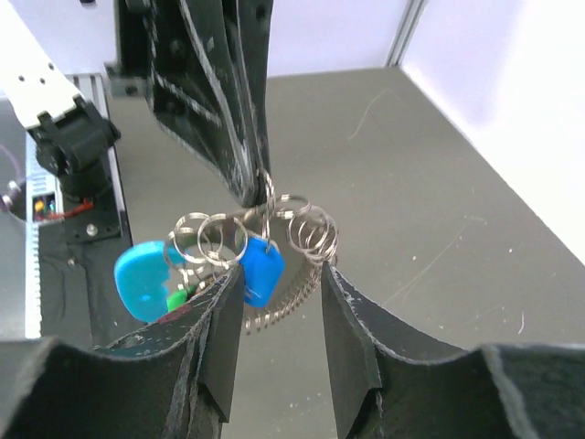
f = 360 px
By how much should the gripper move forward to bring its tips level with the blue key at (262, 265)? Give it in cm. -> about 1.0 cm
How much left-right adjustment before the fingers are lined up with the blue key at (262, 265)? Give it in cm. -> left by 1.0 cm
